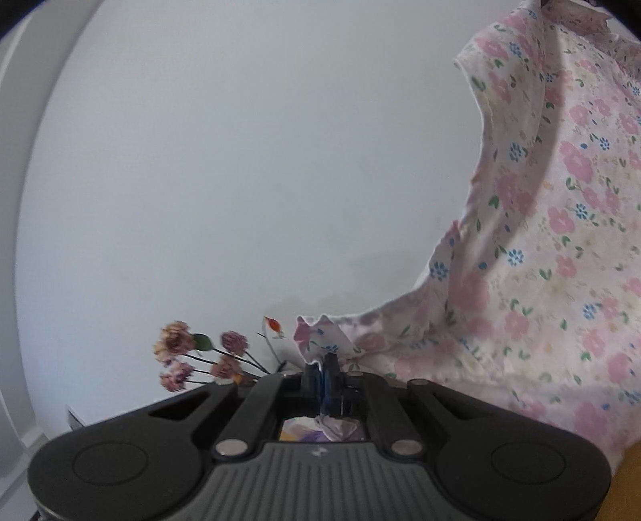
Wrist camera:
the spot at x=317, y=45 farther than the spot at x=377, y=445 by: 511mm
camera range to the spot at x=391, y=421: 71mm
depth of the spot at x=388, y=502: 43mm
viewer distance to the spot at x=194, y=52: 606mm
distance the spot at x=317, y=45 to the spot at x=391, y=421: 825mm
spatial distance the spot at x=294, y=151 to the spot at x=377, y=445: 725mm
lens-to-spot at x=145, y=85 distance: 653mm
